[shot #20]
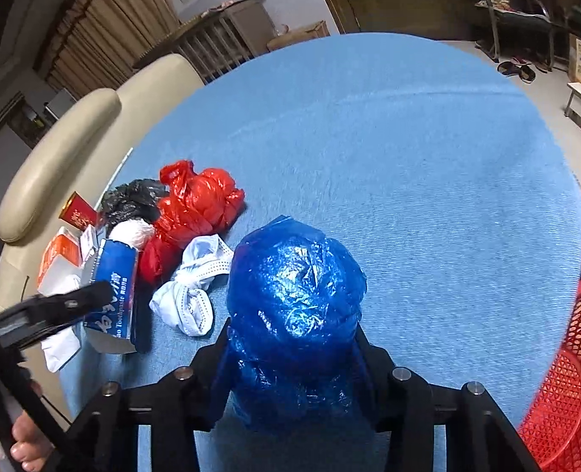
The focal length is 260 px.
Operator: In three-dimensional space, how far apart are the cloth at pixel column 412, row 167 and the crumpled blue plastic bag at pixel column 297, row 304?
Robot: 13.5 cm
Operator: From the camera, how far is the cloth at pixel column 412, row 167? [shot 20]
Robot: 16.5 cm
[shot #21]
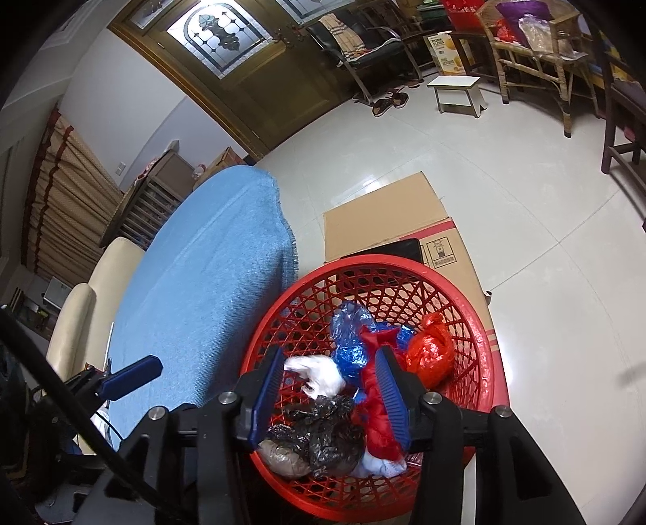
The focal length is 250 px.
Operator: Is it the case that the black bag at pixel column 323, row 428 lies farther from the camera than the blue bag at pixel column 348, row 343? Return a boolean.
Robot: False
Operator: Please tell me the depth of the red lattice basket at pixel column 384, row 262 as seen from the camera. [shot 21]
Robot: 22.2 cm
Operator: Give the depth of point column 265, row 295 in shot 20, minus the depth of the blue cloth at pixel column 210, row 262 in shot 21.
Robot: -21.5 cm
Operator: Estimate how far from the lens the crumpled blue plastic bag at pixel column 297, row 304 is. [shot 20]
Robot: 8.7 cm
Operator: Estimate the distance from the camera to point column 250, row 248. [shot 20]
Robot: 10.1 cm
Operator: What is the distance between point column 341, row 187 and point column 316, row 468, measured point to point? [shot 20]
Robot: 17.6 cm
